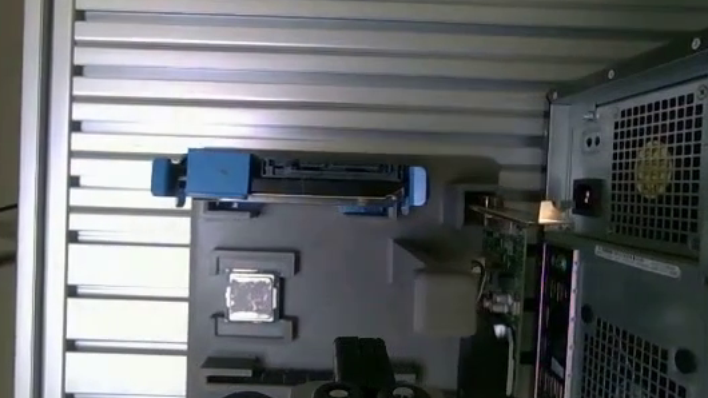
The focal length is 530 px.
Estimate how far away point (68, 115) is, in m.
0.375
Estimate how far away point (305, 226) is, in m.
0.369
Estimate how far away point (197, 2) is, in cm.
37.5
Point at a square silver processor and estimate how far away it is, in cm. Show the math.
Location: (251, 291)
Endpoints: (226, 296), (277, 296)
Size in the image = 277 − 226 = 51 px
Real size ≈ 3.4 cm
Distance = focal length × real size ÷ size in the image = 530 × 3.4 ÷ 51 = 35.3 cm
